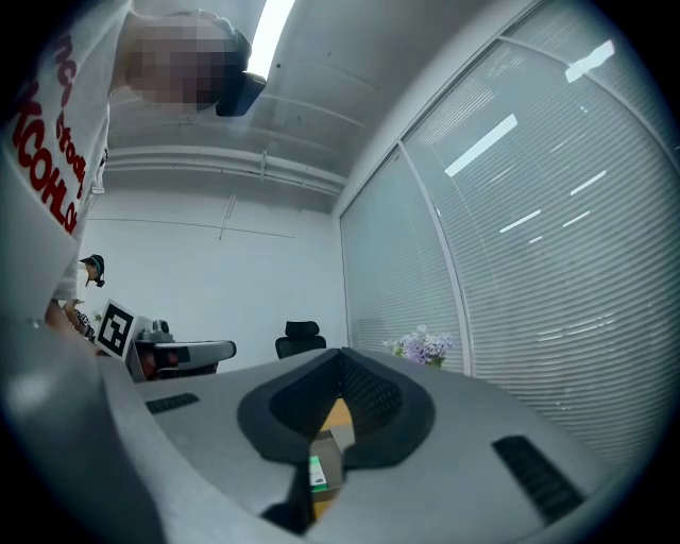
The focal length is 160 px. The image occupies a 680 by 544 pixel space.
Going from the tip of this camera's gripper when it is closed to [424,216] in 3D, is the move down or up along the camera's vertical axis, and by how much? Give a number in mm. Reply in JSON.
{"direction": "up", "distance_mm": 348}

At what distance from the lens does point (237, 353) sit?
1.130 m

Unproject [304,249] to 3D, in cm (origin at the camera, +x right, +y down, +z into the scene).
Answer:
(-41.2, -23.7, 168.8)

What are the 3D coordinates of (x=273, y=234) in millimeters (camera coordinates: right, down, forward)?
(-732, -391, 1600)

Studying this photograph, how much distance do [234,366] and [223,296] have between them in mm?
602

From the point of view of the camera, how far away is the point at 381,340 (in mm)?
1002

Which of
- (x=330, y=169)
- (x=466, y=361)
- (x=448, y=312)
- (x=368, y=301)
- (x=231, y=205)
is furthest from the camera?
(x=330, y=169)

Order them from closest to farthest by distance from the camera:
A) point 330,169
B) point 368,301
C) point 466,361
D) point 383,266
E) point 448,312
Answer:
point 466,361 → point 448,312 → point 383,266 → point 368,301 → point 330,169

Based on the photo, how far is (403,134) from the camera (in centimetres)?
86.8

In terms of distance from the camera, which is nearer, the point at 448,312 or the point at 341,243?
the point at 448,312

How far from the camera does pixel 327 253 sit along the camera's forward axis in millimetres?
1781

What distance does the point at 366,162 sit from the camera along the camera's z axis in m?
1.293

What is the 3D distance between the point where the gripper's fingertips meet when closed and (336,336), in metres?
1.532

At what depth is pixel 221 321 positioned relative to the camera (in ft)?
3.792

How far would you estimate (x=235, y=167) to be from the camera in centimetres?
124.3

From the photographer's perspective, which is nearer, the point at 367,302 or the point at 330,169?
the point at 367,302

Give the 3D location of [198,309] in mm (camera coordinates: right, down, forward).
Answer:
(-1251, 333, 1095)

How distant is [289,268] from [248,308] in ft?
1.790

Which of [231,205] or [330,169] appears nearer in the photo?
[231,205]

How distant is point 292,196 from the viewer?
1.853 meters

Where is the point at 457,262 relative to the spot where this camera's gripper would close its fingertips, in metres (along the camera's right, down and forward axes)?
(0.501, -0.089, 0.503)

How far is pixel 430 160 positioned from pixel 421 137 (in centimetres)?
21.8

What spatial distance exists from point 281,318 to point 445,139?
5.723 feet

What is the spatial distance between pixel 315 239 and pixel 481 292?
159.1 centimetres

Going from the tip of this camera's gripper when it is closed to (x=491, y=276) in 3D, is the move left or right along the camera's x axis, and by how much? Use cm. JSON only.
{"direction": "right", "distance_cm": 56.2}

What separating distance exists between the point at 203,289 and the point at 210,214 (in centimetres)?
81.1

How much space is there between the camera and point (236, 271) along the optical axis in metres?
1.337
